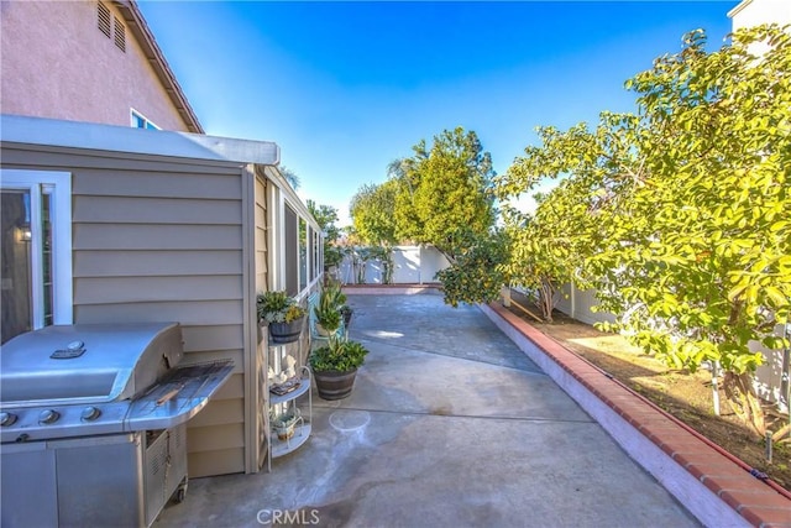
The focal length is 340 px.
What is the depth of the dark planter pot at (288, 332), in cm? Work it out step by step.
Opposite edges: (268, 329), (305, 322)
Real size ≈ 28.8 cm
Apparent size = √((305 − 268)² + (329 − 322)²) = 38 px
Depth = focal length × real size / apparent size = 340 × 28.8 / 38 = 257.7 cm
